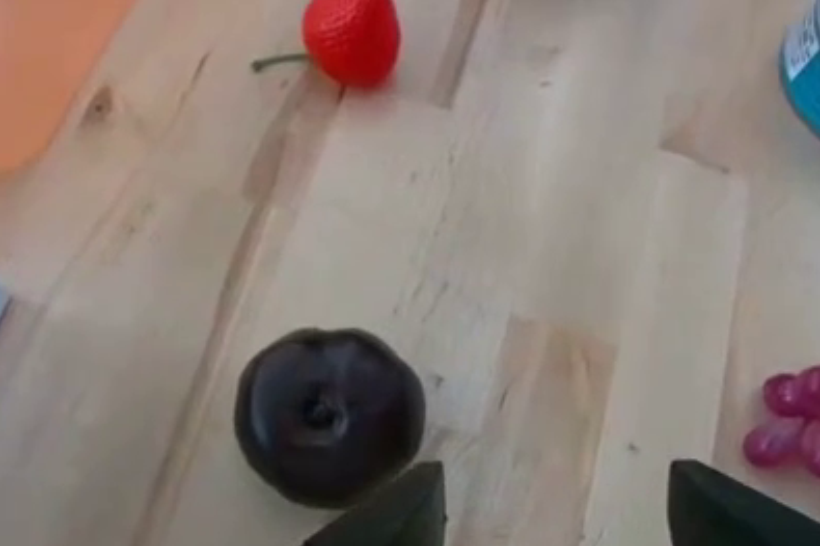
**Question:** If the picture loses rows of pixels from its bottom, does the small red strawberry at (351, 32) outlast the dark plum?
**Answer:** Yes.

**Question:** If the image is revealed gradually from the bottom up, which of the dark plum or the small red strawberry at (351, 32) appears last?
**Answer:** The small red strawberry.

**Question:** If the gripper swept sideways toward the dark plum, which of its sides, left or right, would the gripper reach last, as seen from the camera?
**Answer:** Left.

